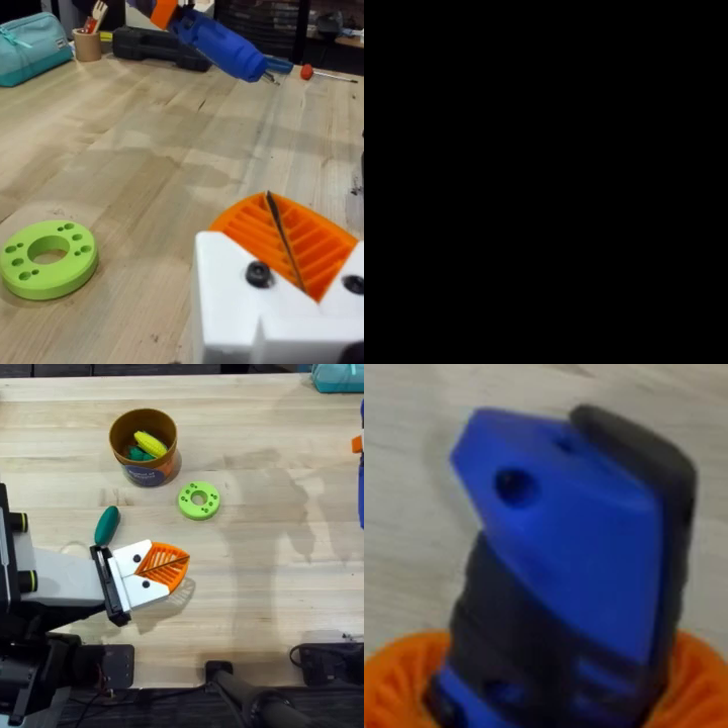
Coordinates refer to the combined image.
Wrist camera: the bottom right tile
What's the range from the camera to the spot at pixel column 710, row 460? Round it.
37 cm.
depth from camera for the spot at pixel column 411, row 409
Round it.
36 cm.
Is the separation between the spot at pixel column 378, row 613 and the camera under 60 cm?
Yep.
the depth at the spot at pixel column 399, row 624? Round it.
37 cm.
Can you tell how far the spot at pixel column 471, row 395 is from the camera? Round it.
36 cm.
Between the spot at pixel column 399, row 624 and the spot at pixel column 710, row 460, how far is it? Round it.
15 cm.
